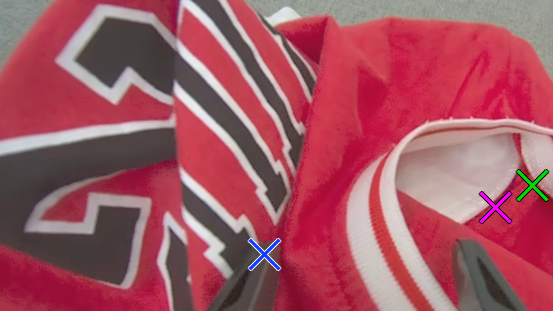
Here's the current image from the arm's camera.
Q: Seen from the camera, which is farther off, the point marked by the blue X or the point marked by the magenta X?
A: The point marked by the magenta X, I'd say.
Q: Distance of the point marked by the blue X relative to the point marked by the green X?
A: I'd say 10.5 centimeters.
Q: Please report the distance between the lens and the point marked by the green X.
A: The camera is 14.6 centimeters from the point marked by the green X.
